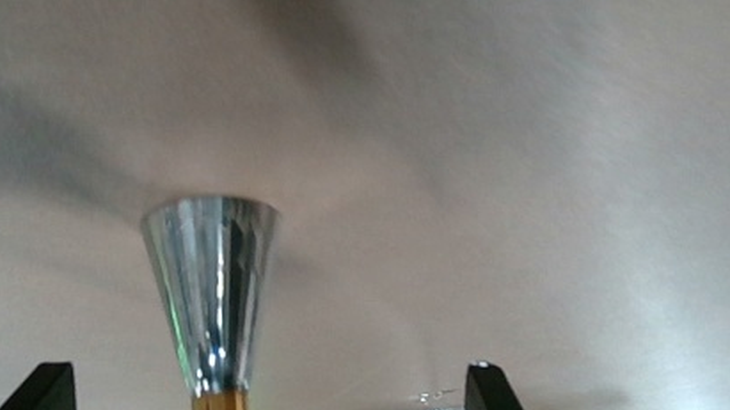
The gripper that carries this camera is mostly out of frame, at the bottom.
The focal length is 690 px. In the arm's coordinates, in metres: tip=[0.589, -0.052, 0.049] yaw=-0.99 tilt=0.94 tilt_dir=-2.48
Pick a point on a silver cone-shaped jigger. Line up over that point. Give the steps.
Silver cone-shaped jigger: pixel (206, 242)
Going straight down, the gripper lands at: (253, 226)
Error right in the image ≈ -0.012 m
Error up in the image ≈ 0.001 m
Image right, in the arm's axes = (cos(yaw), sin(yaw)) = (cos(-0.99), sin(-0.99)) = (0.549, -0.836)
Image up, in the arm's axes = (-sin(yaw), cos(yaw)) = (0.836, 0.549)
Move = error right × image right + error up × image up = -0.012 × (0.549, -0.836) + 0.001 × (0.836, 0.549) = (-0.006, 0.011) m
New position = tip + move = (0.589, -0.052) + (-0.006, 0.011) = (0.583, -0.041) m
Distance to move = √((-0.006)² + 0.011²) = 0.013 m
Lined up to begin with (within 0.02 m)? 0.013 < 0.02, so yes
